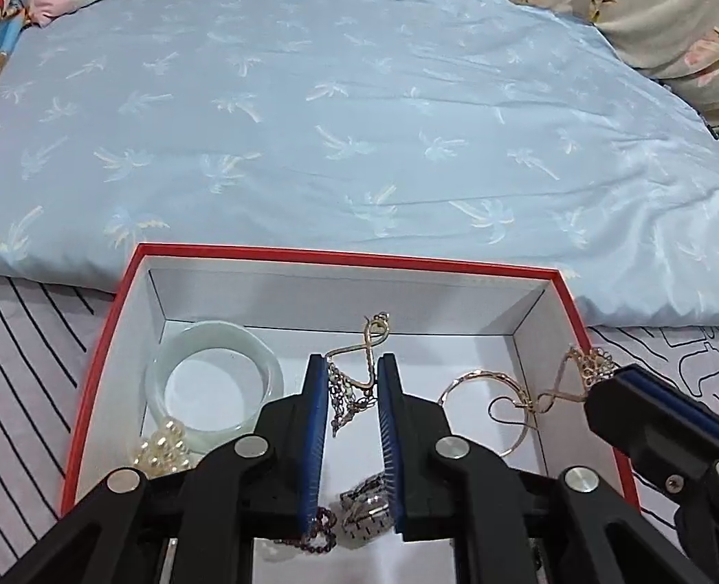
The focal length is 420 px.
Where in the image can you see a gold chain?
[358,360]

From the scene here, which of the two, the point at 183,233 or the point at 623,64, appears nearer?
the point at 183,233

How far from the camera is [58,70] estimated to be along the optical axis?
32.9 cm

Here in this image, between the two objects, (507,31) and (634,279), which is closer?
(634,279)

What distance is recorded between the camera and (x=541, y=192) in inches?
12.76

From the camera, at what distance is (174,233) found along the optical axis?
23.1 centimetres

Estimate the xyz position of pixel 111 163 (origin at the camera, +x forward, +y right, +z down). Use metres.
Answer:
(0.255, -0.177, -0.088)

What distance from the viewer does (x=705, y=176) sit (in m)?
0.480

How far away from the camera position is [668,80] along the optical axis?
0.772m

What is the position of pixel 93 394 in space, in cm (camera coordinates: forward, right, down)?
(14.3, -10.7, 4.4)

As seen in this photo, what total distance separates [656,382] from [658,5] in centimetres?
106.9

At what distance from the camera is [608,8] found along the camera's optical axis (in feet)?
2.335

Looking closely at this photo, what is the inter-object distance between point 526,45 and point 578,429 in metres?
0.676

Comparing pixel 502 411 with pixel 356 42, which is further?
pixel 356 42

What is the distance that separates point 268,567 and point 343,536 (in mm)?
39

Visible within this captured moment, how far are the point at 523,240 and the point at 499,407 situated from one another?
0.383 ft

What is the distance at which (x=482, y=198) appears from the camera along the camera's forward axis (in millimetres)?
300

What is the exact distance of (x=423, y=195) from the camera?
0.293 m

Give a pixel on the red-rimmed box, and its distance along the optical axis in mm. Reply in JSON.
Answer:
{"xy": [104, 360], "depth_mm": 154}
